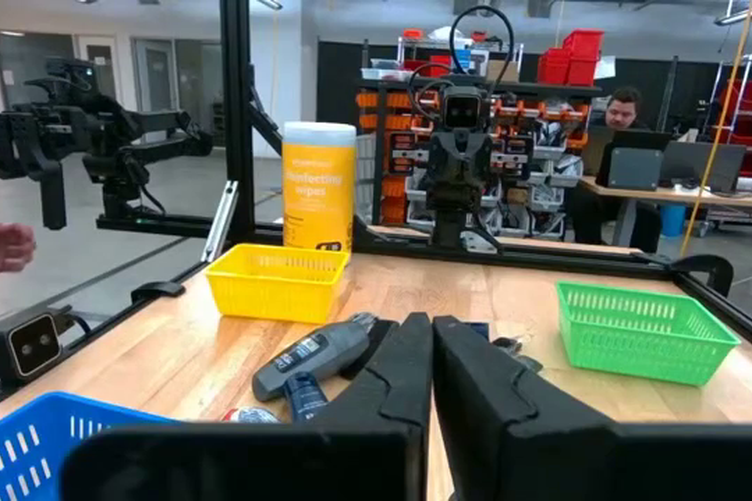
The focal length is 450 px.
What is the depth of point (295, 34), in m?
4.148
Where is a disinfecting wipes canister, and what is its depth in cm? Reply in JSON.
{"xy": [318, 188], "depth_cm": 63.9}
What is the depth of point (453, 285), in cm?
65.0
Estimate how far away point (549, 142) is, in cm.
216.6
